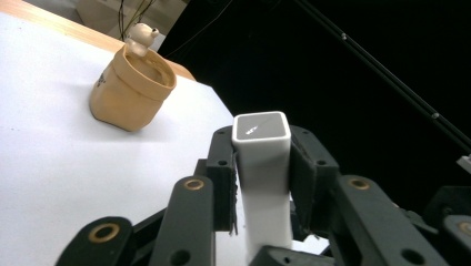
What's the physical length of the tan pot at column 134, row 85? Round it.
Roughly 0.10 meters.

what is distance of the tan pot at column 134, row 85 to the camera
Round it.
Roughly 0.24 meters.

